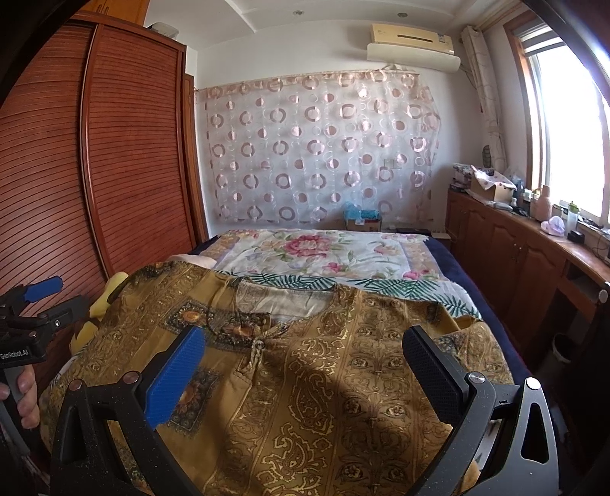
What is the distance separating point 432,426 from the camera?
0.154 m

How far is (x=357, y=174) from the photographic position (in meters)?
1.975

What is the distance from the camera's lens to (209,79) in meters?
1.744

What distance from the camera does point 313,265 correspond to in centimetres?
110.9

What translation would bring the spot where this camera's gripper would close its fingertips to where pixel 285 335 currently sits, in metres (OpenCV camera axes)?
(-0.027, 0.071, 0.196)

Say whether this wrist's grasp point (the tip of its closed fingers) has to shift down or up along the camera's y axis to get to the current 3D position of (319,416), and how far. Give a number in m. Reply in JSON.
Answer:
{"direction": "down", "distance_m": 0.126}

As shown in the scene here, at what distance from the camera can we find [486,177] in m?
1.320

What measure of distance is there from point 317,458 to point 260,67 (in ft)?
8.341

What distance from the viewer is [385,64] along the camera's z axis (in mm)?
1489

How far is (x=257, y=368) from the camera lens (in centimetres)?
26.9

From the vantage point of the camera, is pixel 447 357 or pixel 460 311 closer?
pixel 447 357

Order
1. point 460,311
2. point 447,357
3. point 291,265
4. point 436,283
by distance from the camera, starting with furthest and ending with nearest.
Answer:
point 291,265 > point 436,283 > point 460,311 > point 447,357

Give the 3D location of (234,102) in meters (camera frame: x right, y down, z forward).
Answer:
(-0.667, -1.513, 1.830)

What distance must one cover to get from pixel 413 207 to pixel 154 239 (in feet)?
6.742

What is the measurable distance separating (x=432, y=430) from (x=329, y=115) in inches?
85.59

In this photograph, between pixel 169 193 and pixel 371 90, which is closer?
pixel 169 193

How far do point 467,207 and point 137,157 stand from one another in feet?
7.350

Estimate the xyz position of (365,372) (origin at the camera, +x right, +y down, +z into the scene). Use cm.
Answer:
(7.2, 13.1, 24.6)

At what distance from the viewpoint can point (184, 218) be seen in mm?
1299

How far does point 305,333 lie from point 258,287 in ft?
0.520

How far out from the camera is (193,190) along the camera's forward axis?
4.382 ft

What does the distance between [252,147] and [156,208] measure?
4.178ft

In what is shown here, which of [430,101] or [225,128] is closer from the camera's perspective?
[430,101]

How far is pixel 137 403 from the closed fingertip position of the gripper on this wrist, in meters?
0.097

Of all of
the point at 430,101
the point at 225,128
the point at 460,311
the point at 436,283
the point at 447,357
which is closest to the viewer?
the point at 447,357

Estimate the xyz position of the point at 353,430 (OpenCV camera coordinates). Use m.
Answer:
(0.048, 0.164, 0.180)

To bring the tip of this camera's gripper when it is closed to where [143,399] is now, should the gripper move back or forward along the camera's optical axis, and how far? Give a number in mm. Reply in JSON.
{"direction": "back", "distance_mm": 77}
